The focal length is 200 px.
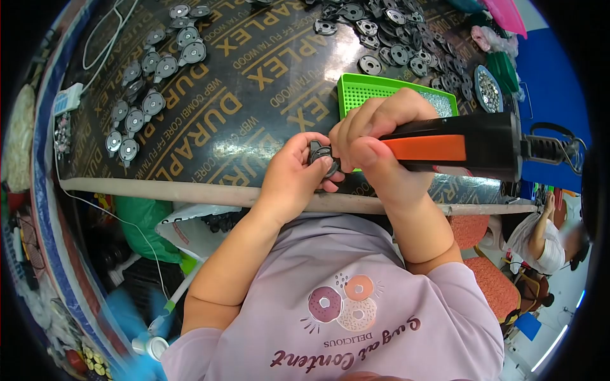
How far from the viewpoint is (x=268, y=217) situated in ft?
0.738

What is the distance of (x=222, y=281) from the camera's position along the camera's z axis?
0.250 metres

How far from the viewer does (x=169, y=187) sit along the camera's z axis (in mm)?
285

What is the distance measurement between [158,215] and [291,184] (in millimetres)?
1012

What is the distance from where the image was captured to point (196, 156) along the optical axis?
283mm

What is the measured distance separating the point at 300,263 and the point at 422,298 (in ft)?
0.591

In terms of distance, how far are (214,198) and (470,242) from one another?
115.3 cm

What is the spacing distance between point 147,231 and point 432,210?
1.138m

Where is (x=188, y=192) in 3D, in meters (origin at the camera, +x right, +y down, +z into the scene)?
(-0.182, -0.003, 0.286)

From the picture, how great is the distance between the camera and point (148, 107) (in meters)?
0.237

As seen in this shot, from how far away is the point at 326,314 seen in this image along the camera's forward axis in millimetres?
191

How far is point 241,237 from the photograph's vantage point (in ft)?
0.779

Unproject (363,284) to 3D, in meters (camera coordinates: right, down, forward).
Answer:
(0.079, 0.111, 0.211)

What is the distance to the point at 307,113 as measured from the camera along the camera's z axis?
0.930ft

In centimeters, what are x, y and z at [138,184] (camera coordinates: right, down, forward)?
(-30.6, -1.8, 28.1)

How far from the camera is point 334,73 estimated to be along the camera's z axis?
0.898ft

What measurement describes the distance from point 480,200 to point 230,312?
1.968 ft

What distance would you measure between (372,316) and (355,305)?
26mm
